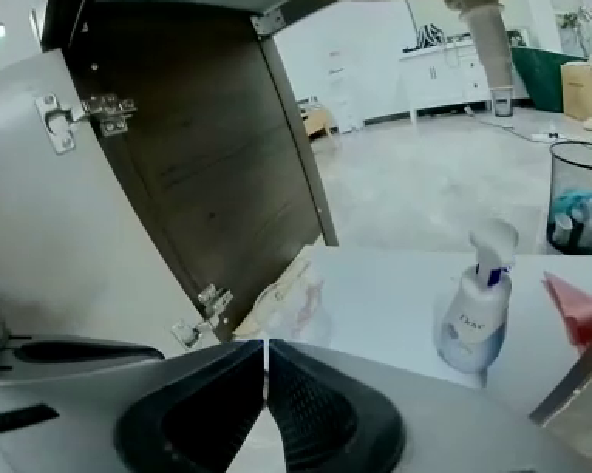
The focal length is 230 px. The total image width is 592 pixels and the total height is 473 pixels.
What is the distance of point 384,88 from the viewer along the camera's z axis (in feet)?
9.423

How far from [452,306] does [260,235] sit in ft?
1.028

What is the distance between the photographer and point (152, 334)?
230mm

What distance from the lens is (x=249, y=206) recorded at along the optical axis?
397mm

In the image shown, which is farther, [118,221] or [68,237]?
[118,221]

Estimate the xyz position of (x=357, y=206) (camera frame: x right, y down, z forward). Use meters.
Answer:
(0.306, -0.147, 1.142)

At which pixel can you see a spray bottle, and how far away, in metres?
(475, 309), 0.175 metres

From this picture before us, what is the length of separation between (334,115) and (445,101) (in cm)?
149.7

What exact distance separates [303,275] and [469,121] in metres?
2.660

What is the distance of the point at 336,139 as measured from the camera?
2.895m

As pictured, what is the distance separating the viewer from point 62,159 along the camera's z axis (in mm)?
147

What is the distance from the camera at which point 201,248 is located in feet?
1.042

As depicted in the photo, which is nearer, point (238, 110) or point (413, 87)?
point (238, 110)

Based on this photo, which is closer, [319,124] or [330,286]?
[330,286]

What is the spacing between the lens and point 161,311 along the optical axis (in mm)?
241

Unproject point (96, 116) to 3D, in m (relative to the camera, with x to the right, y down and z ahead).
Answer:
(-0.204, -0.125, 0.174)

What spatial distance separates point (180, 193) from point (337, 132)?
11.822ft

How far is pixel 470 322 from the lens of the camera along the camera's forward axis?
18.3cm
